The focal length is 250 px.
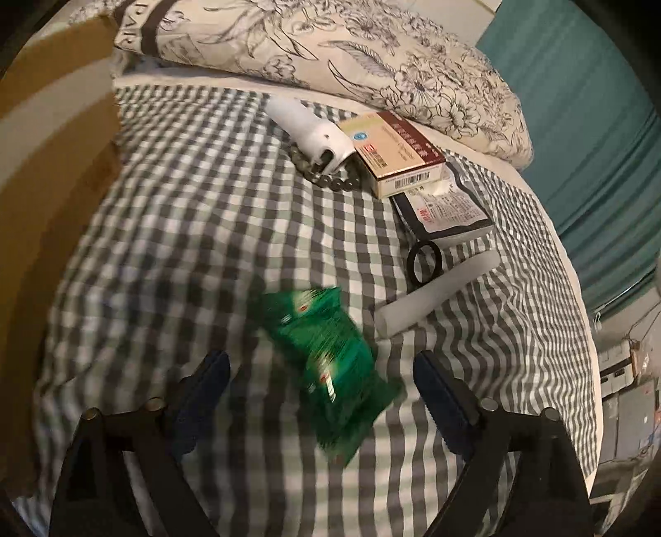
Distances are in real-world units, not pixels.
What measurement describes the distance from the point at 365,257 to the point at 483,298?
13.2cm

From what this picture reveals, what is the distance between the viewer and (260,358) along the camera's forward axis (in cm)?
12.7

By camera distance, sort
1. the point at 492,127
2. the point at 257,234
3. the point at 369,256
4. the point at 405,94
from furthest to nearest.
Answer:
the point at 492,127, the point at 405,94, the point at 369,256, the point at 257,234

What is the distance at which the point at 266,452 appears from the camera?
105mm

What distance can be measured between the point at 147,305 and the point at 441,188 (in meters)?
0.266

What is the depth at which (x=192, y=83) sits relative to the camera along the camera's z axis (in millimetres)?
269

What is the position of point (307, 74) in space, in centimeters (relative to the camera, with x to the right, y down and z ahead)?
(-2.0, -32.3, 29.7)

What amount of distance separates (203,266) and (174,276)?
1.9 cm

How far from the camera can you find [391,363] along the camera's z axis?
0.149 m

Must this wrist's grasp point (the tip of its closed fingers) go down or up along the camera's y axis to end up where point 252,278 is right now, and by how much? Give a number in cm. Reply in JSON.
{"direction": "up", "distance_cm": 3.8}

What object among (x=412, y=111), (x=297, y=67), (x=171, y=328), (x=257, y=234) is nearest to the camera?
(x=171, y=328)

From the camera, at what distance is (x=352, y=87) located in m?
0.322

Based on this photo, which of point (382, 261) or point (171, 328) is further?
point (382, 261)

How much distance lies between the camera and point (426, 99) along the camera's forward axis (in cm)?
34.0

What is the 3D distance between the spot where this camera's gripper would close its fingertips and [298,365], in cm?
1.4

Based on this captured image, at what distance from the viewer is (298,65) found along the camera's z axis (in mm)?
282

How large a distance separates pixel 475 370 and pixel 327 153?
0.214 metres

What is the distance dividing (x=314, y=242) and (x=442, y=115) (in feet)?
1.381

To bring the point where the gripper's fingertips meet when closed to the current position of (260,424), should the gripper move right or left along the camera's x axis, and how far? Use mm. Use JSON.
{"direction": "left", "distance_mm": 30}

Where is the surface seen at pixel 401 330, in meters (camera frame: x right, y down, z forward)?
(0.054, 0.032, 0.164)

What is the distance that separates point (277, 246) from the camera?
169 mm

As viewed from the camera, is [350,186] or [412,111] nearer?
[350,186]

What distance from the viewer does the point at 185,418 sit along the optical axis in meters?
0.066

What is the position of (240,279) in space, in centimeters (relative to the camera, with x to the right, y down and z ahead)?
(-4.8, -0.3, 14.6)

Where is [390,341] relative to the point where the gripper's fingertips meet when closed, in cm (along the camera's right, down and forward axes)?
(4.5, 0.3, 2.5)

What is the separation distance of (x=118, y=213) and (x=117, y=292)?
0.069 meters

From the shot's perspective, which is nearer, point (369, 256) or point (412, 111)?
point (369, 256)
